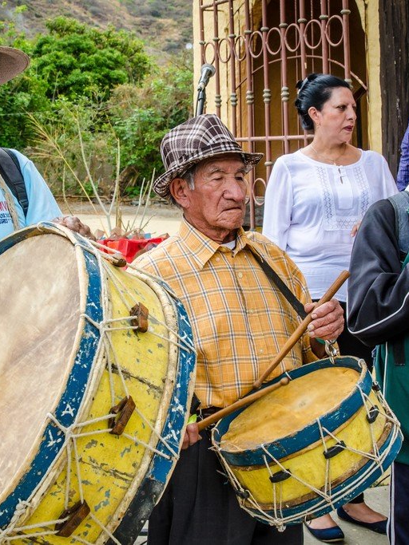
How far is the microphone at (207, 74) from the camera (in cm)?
550.0
